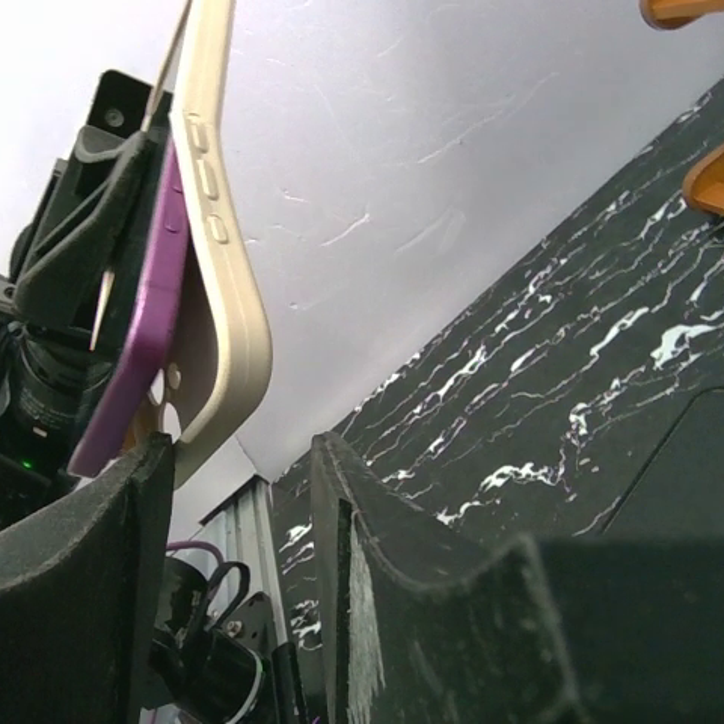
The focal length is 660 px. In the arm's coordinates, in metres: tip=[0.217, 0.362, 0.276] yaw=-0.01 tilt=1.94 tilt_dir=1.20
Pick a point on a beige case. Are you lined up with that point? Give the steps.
Beige case: at (222, 347)
Going straight down, the gripper lands: below the picture
Gap right in the picture ≈ 0.017 m
Gap up in the picture ≈ -0.012 m (measured in the arm's xy plane; from this camera angle, the point appears above the landing spot)
Picture right, in the arm's axes = (cos(yaw), sin(yaw)) = (cos(-0.01), sin(-0.01)) = (1.000, -0.010)
Picture up, in the arm's axes = (-sin(yaw), cos(yaw)) = (0.010, 1.000)
Move = gap right · picture right + gap up · picture up = 0.017 · (1.000, -0.010) + (-0.012) · (0.010, 1.000) = (0.017, -0.012) m
Target = tip + move = (0.217, 0.362) + (0.017, -0.012) = (0.234, 0.350) m
Distance to move = √(0.017² + (-0.012)²) = 0.021 m
Lined up (within 0.02 m)? 0.021 ≥ 0.02, so no
